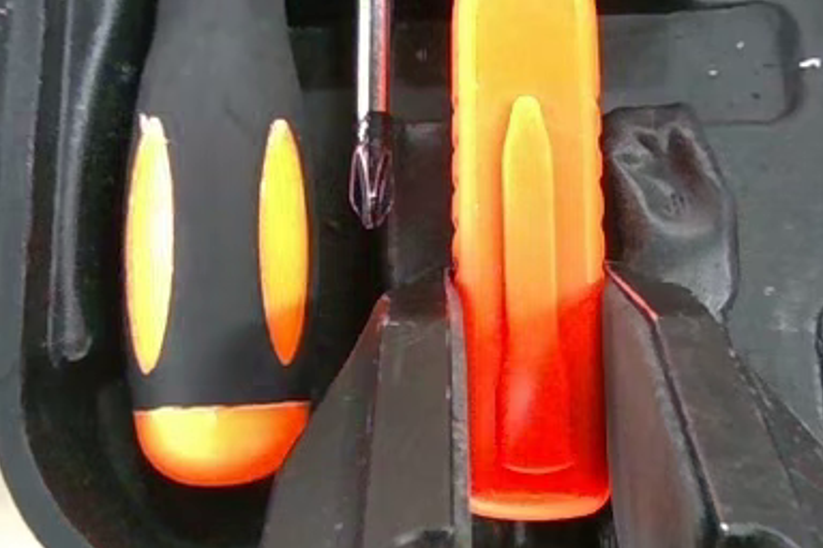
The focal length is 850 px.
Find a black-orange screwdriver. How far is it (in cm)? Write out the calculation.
Position in the image: (217, 227)
Edge pixels: (138, 111), (303, 111)
Apparent span = 303 - 138 = 165 px
Real span ~ 2.1 cm
Depth = focal length * real span / apparent span = 850 * 2.1 / 165 = 10.8 cm
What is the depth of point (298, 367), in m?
0.106
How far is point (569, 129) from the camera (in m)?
0.095
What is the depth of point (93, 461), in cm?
10.5
